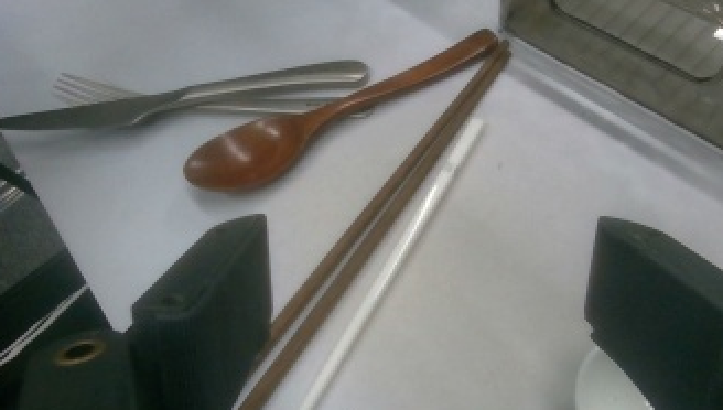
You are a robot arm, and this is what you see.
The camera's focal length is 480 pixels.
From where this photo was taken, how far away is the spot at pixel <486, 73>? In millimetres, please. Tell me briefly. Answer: The camera is separated from the spot at pixel <486, 73> by 258 millimetres.
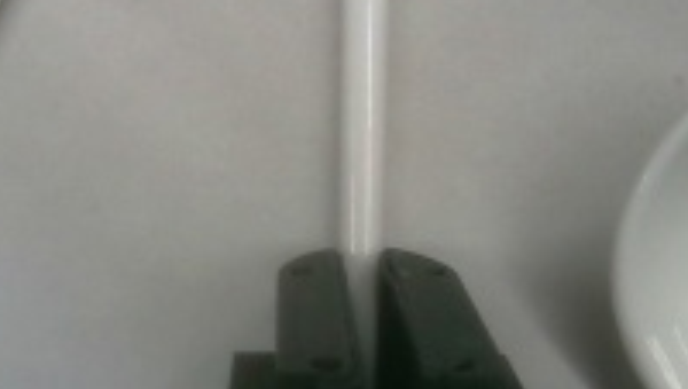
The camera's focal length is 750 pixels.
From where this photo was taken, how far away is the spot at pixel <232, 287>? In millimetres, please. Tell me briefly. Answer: The camera is separated from the spot at pixel <232, 287> by 110 millimetres.
